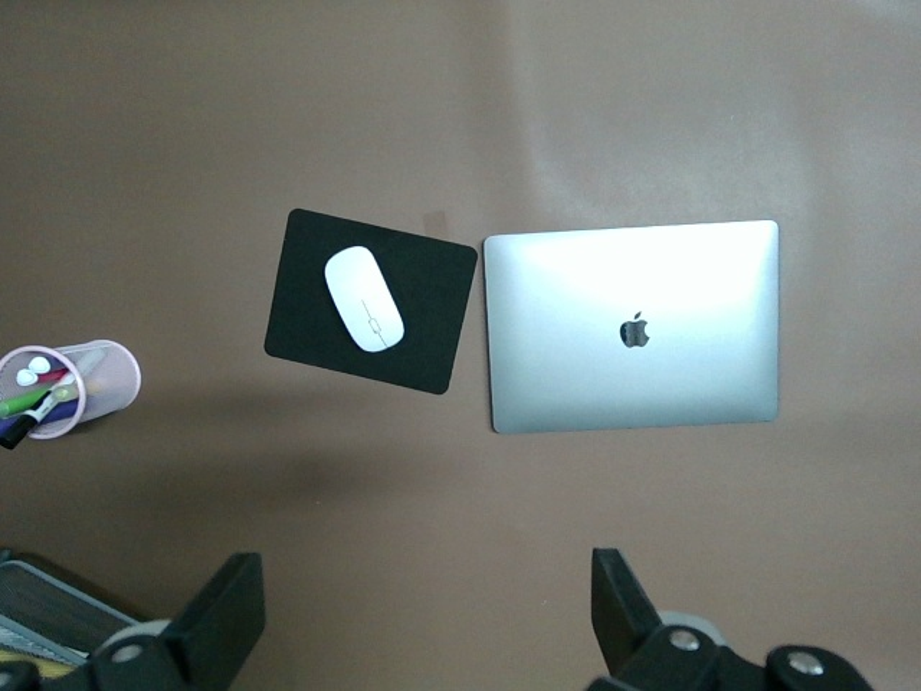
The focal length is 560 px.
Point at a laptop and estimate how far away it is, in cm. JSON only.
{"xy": [622, 327], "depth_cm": 58.5}
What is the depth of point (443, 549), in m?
0.63
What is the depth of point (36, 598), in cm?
61.4
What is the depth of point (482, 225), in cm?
58.7
